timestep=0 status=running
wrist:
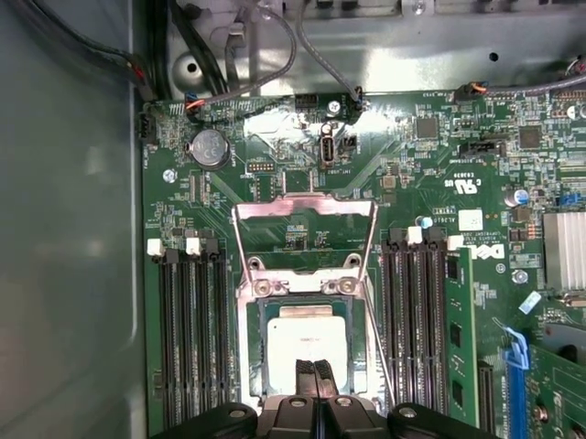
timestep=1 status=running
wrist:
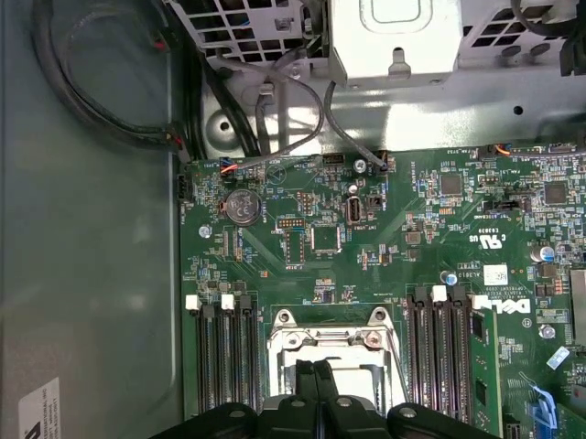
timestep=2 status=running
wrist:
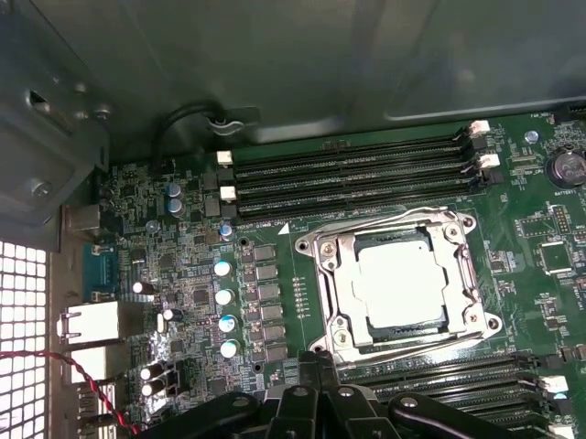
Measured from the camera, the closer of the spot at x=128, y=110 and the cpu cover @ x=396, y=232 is the spot at x=128, y=110.
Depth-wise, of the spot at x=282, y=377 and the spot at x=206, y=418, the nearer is the spot at x=206, y=418.
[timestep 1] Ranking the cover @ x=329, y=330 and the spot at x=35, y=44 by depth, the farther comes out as the cover @ x=329, y=330.
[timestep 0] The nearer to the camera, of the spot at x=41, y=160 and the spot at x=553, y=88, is the spot at x=41, y=160.
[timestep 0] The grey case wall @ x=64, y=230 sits 6 inches from the camera.
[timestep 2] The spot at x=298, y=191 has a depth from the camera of 8 inches.
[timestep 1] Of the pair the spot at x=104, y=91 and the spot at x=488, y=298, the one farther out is the spot at x=488, y=298.
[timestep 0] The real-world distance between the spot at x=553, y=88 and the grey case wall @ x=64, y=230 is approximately 10 inches.
